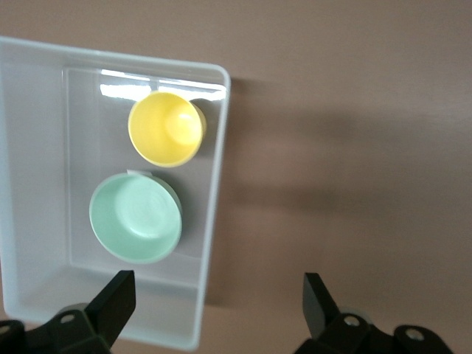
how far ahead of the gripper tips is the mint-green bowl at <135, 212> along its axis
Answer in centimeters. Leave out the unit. 24.6
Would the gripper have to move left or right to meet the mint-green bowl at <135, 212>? left
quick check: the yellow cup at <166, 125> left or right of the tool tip left
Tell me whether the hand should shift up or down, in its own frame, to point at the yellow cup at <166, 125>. up
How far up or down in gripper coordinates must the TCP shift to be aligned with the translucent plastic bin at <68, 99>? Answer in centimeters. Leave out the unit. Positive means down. -15.1
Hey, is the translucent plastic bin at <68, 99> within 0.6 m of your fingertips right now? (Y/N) Y
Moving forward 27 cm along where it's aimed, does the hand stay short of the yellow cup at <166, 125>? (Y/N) N
